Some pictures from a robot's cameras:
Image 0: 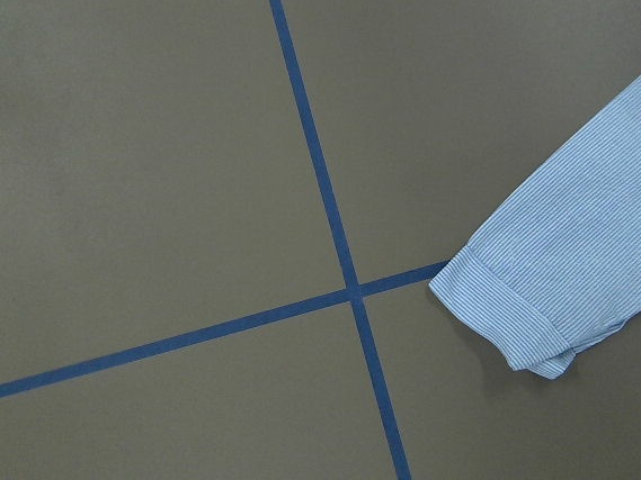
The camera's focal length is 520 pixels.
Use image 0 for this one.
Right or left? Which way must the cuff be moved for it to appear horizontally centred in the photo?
left
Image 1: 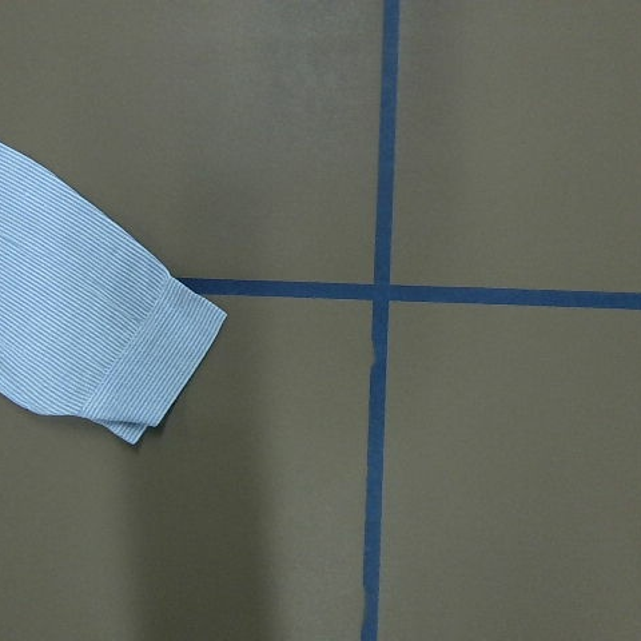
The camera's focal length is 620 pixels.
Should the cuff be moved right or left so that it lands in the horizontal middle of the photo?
right
